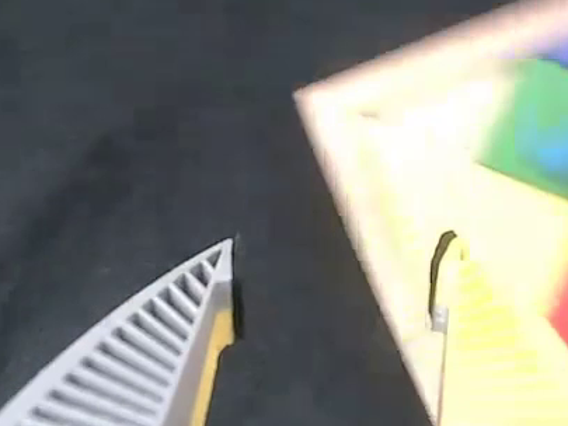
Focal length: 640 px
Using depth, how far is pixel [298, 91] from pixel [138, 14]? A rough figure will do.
approximately 0.05 meters
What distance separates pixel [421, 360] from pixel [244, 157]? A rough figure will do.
approximately 0.07 meters
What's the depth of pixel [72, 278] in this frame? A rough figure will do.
approximately 0.19 meters
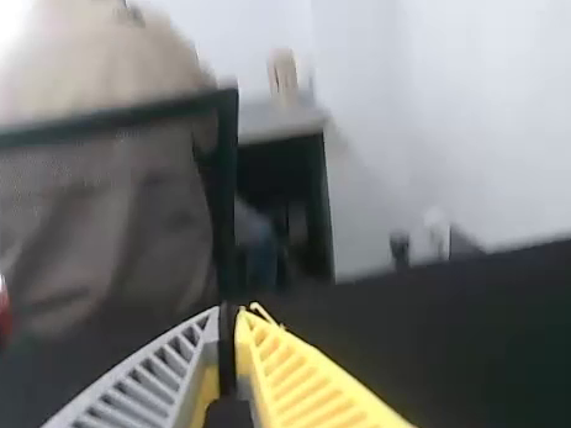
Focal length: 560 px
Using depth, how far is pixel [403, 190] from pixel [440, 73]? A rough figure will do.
approximately 0.48 meters
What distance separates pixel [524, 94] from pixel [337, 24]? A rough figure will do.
approximately 0.71 meters
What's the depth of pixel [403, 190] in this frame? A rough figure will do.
approximately 1.92 meters
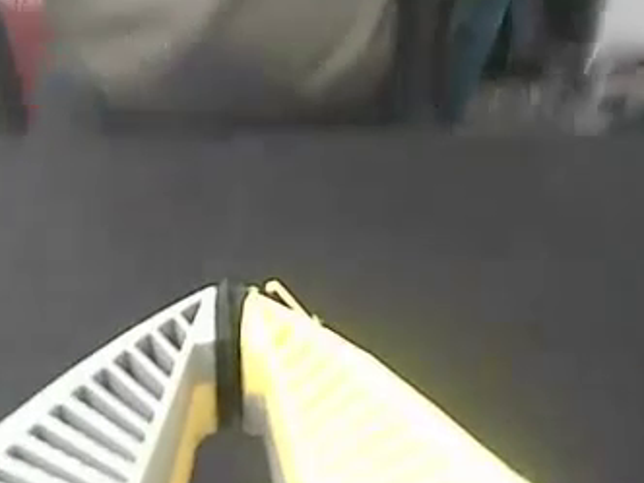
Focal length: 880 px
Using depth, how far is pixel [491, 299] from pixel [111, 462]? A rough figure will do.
approximately 0.40 meters
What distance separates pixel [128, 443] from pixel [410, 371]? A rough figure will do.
approximately 0.35 meters
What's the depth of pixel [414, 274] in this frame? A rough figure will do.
approximately 0.49 meters
